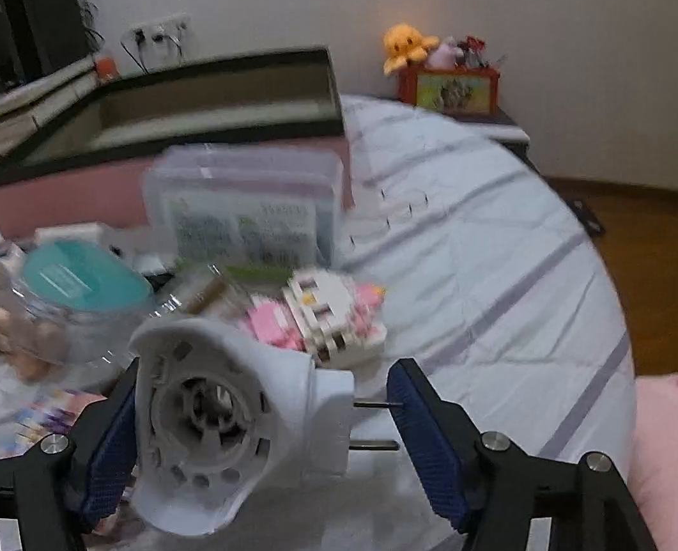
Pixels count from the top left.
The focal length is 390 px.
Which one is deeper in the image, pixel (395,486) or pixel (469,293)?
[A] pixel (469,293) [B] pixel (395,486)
[A]
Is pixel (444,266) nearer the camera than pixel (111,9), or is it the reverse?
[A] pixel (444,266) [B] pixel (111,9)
[A]
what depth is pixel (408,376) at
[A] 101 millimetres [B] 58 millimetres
[A]
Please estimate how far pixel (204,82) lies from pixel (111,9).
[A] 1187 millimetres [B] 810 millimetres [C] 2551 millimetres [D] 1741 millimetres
[A]
